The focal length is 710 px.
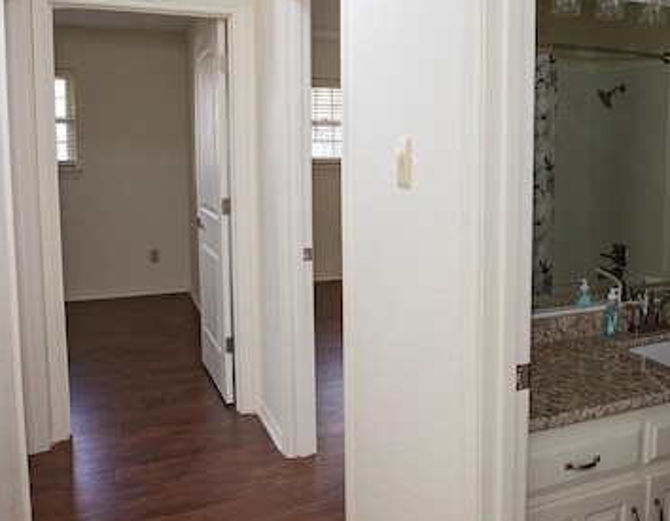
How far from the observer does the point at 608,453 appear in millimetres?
1784

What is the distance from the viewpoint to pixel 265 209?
3.43 metres

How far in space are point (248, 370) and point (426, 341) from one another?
7.09ft

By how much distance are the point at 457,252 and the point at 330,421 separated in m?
2.28

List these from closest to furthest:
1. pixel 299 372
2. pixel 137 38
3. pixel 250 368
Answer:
1. pixel 299 372
2. pixel 250 368
3. pixel 137 38

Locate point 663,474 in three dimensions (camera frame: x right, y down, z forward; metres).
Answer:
(0.89, 0.58, 1.87)

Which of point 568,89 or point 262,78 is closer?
point 568,89

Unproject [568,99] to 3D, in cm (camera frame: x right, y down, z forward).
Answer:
(84, -58, 243)

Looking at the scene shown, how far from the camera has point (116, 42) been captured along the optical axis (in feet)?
21.2

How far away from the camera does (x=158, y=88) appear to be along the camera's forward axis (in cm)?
660

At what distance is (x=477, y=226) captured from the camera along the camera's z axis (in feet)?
4.86

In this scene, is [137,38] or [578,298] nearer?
[578,298]

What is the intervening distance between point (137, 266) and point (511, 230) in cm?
576

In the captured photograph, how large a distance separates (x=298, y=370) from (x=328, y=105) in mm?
4155

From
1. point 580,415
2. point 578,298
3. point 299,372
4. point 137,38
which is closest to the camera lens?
point 580,415

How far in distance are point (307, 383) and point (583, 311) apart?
1407 mm

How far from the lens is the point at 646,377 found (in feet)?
6.18

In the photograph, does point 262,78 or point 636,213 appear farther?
point 262,78

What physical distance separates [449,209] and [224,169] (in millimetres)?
2304

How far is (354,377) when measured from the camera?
7.66ft

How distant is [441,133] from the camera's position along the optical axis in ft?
5.29

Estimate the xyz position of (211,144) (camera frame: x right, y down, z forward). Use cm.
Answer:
(-68, -65, 402)

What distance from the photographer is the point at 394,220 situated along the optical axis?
1.94 m
